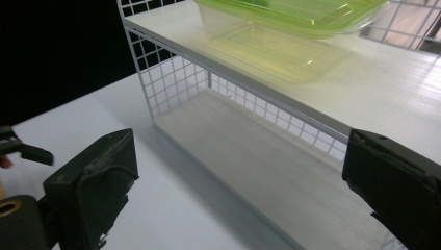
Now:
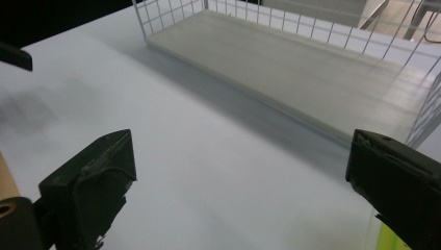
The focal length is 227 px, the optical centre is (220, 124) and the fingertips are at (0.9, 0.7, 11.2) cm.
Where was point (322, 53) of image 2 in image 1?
[309, 158]
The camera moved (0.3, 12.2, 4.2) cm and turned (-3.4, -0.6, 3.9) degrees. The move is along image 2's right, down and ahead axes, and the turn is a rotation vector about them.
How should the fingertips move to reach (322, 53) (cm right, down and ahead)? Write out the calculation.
Match in image 1: (309, 158)
Lens distortion: small
Without the rotation = (309, 158) rotated by (3.4, 0.6, -3.9) degrees = (313, 138)
Shift in y = 138 − 53 = 85 px
Pixels from centre = 138 − 124 = 14 px
Depth = (focal length × move down − pixels from centre × move ahead) / shift = (227 × 12.2 − 14 × 4.2) / 85 = (2769.4 − 58.8) / 85 = 2710.6 / 85 = 31.9 cm
Right of the camera ≈ 14.6 cm
Down from the camera ≈ -10.1 cm
From the fingertips = (right, down, depth) − fingertips = (14.6, -10.1, 31.9) − (0.9, 0.7, 11.2) = (13.7, -10.8, 20.7) cm
Between the fingers? no
